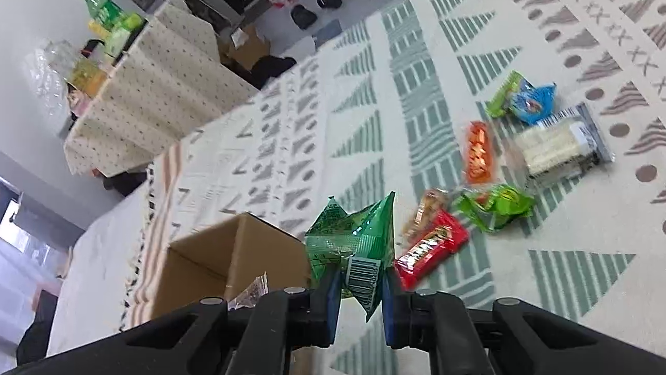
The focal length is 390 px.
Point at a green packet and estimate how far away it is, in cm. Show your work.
Pixel: (490, 207)
Endpoints: (491, 185), (500, 229)
Apparent span = √((500 − 491)² + (229 − 185)²) = 45 px
Physical span ≈ 3.2 cm
Depth = focal length × physical span / apparent span = 390 × 3.2 / 45 = 27.7 cm
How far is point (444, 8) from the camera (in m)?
0.489
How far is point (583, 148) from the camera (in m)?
0.243
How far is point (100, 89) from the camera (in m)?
0.792
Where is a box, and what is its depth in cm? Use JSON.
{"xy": [218, 261], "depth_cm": 39.8}
